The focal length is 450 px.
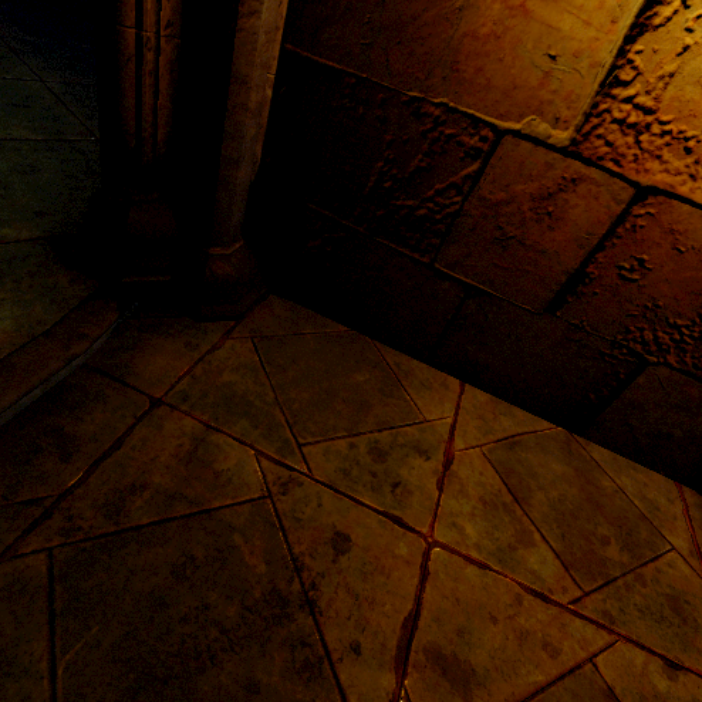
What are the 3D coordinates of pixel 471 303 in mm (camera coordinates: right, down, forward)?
(558, -226, 2133)

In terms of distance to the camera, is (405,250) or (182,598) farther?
(405,250)

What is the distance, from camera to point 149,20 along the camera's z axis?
1539 millimetres

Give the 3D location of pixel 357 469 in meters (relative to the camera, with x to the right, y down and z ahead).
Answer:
(0.02, 0.46, 1.80)

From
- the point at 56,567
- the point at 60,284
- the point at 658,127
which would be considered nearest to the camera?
the point at 56,567

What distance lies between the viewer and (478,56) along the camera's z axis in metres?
1.59

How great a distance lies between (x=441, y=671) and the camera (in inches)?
54.3

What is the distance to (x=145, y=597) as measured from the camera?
4.19 feet

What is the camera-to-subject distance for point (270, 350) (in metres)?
2.14

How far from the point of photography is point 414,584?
5.05 feet

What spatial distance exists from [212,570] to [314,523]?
1.19ft

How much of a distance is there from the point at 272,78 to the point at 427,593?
2042mm

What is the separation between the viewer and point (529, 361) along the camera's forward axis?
221 cm

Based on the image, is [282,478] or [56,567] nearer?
[56,567]

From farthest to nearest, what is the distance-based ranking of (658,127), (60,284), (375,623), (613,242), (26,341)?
1. (60,284)
2. (613,242)
3. (26,341)
4. (658,127)
5. (375,623)

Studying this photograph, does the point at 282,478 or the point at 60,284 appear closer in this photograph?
the point at 282,478

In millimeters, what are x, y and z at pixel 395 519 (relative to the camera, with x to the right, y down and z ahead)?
(161, 612, 1694)

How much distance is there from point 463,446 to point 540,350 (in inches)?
23.0

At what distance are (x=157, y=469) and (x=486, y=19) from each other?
6.25ft

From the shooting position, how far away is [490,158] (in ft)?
5.77

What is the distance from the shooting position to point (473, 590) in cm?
159

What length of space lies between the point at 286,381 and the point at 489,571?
107cm

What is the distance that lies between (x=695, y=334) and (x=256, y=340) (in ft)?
6.15
